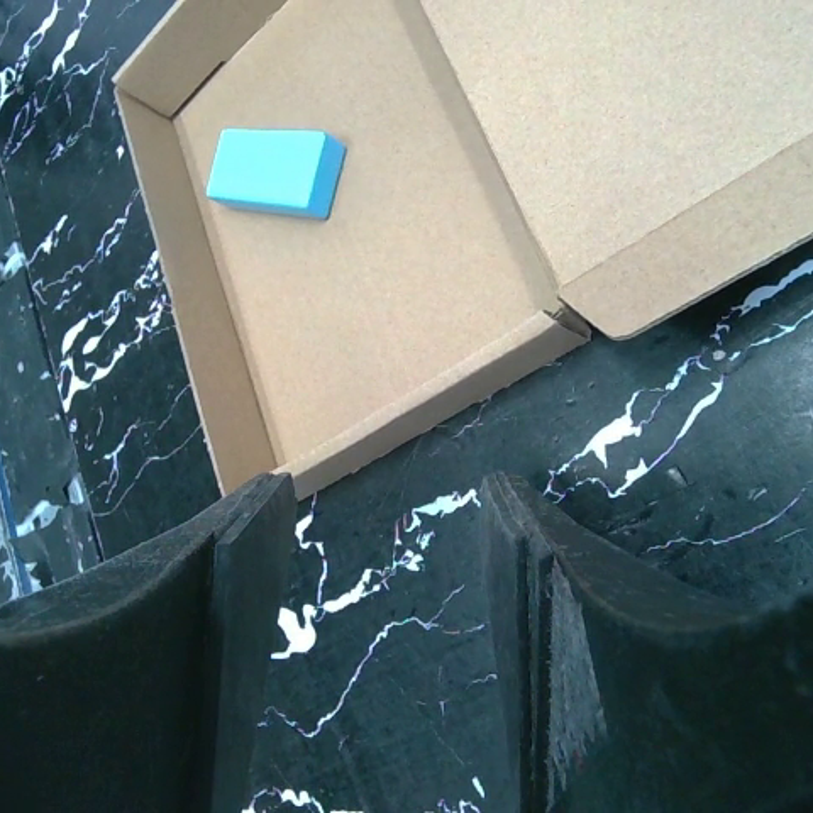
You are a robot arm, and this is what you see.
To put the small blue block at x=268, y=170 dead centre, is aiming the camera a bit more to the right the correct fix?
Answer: no
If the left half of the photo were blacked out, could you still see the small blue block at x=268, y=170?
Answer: no
